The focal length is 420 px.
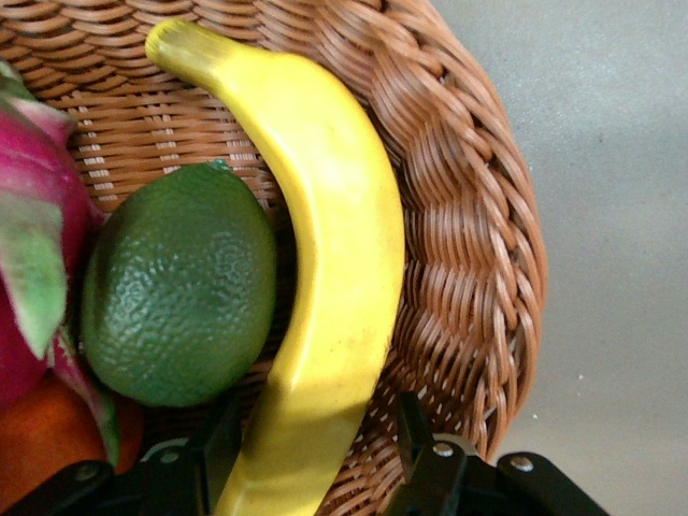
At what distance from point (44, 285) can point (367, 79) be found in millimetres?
108

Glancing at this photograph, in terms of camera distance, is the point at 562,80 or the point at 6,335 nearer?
the point at 6,335

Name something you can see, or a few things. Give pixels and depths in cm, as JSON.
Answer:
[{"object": "banana", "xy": [334, 247], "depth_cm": 13.4}, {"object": "basket wall", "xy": [462, 247], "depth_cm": 13.6}, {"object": "green fruit", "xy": [177, 286], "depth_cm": 12.2}]

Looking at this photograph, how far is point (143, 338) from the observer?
0.122 metres

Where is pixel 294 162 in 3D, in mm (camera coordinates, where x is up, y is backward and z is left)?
(31, -132, 17)

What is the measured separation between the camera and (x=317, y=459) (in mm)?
142

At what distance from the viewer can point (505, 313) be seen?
123 mm

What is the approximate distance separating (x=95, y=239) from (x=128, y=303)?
0.132 feet

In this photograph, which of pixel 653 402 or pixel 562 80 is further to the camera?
pixel 653 402

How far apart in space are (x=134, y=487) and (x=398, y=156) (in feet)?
0.422

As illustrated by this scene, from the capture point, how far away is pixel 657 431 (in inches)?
8.08

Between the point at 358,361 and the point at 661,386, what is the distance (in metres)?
0.163

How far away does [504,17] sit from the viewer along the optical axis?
0.171m

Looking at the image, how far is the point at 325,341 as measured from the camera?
136mm

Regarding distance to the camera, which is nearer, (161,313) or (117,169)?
(161,313)

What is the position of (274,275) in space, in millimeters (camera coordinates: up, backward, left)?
(-5, -143, 25)

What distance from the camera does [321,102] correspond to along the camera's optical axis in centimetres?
13.1

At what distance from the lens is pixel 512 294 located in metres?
0.120
